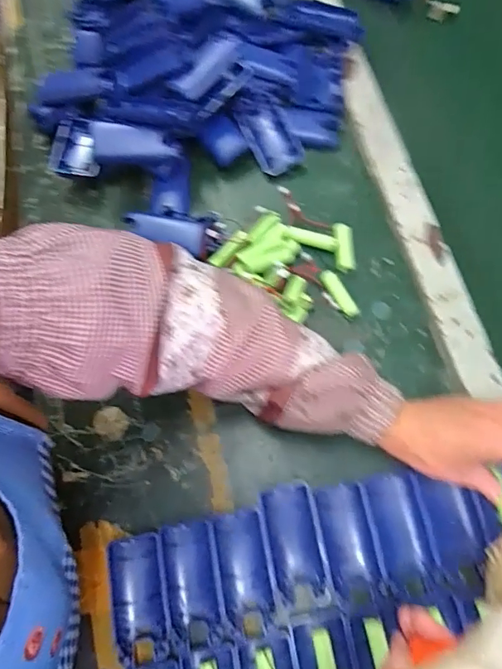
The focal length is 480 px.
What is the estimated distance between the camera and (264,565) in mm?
404

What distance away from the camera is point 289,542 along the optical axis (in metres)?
0.409

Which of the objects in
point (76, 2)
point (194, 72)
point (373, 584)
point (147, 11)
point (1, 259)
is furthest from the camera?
point (76, 2)

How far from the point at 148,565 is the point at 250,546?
0.090 metres

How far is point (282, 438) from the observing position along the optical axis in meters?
0.458

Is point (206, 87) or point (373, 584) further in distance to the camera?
point (206, 87)

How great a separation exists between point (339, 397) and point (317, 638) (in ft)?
0.632

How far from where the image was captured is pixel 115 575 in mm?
412

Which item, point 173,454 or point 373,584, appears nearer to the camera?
point 373,584

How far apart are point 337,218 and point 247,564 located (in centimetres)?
35.4

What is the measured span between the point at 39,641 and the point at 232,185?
452mm

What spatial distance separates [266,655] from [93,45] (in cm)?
68.3

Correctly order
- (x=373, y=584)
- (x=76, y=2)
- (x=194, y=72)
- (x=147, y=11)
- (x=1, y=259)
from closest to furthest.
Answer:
(x=1, y=259) < (x=373, y=584) < (x=194, y=72) < (x=147, y=11) < (x=76, y=2)

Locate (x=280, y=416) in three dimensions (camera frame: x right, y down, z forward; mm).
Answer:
(23, 65, 382)

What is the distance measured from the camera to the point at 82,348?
11.68 inches

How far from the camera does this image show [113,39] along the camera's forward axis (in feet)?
1.885

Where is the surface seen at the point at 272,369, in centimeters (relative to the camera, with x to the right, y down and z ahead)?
(1.6, 2.7, 36.6)

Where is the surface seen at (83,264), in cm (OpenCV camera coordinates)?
(-10.4, -4.3, 29.5)

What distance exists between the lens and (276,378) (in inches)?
14.47

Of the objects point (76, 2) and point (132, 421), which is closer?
point (132, 421)

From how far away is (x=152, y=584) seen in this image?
0.410m

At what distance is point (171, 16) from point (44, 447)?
514 millimetres

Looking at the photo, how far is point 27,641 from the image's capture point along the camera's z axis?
263 millimetres
